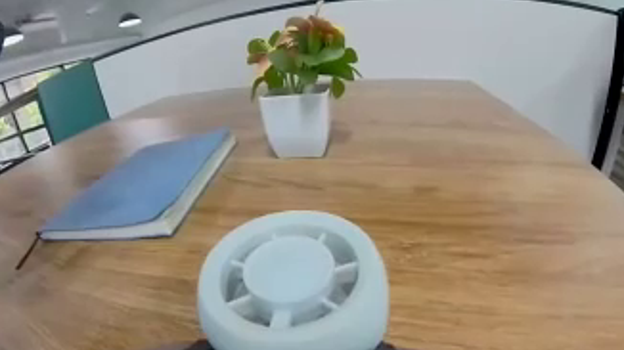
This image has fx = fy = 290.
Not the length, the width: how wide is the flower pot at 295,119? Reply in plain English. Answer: The breadth of the flower pot at 295,119 is about 6.6 cm.
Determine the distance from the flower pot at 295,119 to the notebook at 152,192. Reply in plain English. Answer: A string stretched from the flower pot at 295,119 to the notebook at 152,192 would measure 15.1 cm.
